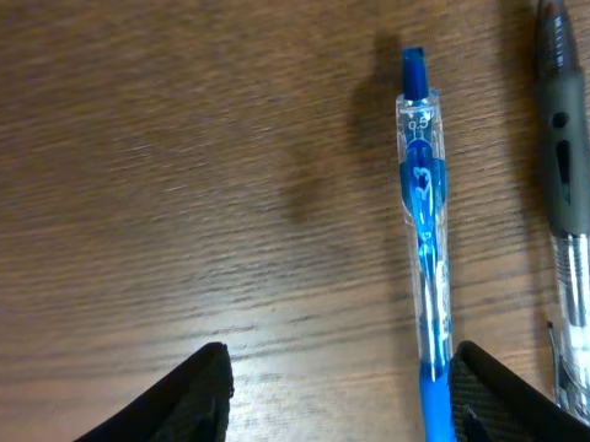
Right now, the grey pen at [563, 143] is 0.073 metres from the gripper tips.
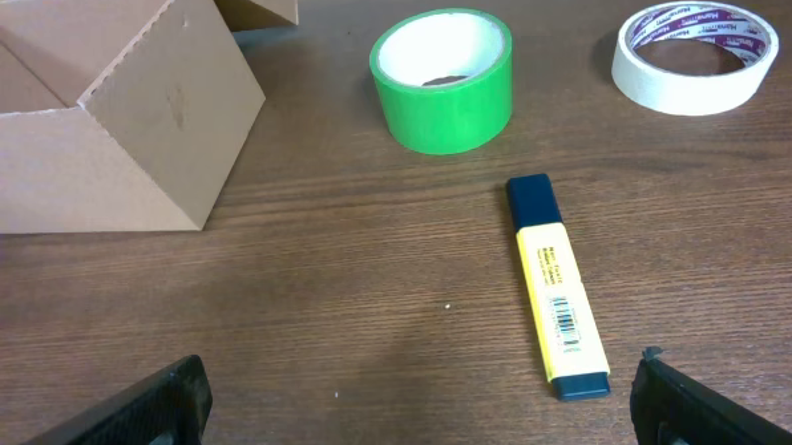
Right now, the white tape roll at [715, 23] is 0.329 metres from the gripper tips.
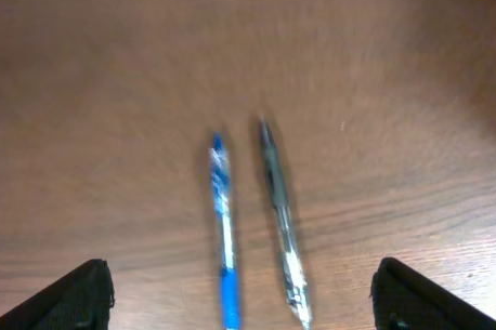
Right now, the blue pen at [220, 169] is 0.134 metres from the gripper tips.
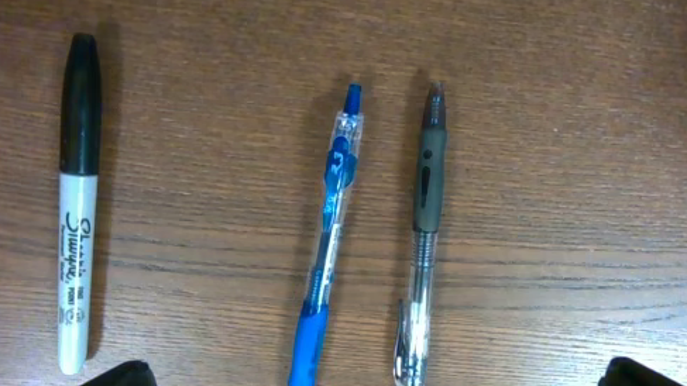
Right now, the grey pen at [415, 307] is 0.096 metres from the gripper tips.
